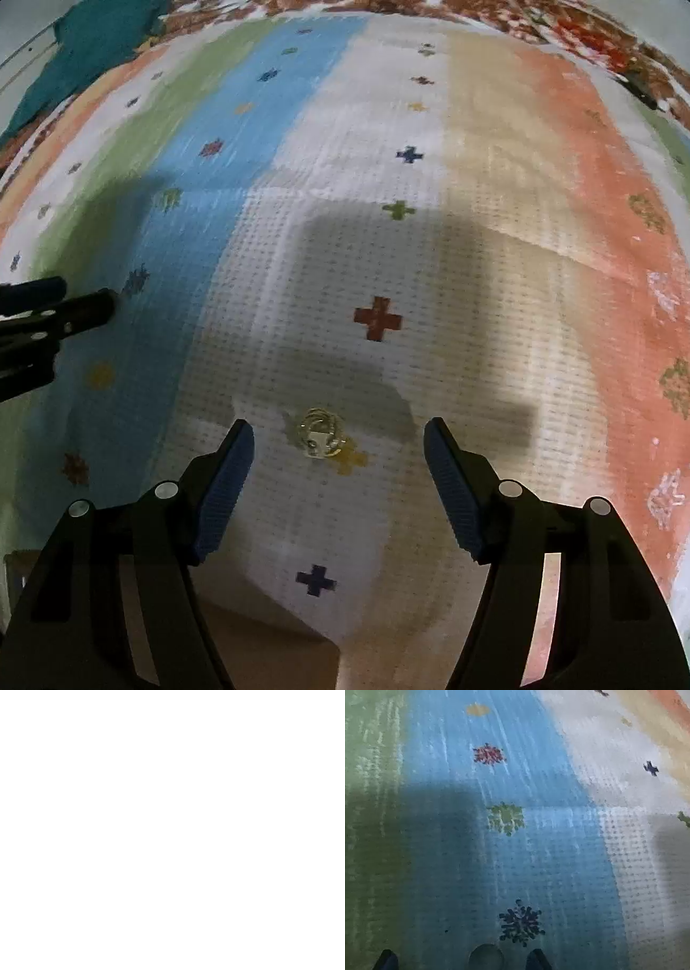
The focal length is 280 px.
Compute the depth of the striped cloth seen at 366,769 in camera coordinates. 15.7 centimeters
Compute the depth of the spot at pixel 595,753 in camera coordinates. 20.8 centimeters
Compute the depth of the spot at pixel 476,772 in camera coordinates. 17.2 centimeters
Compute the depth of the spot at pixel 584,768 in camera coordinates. 19.5 centimeters
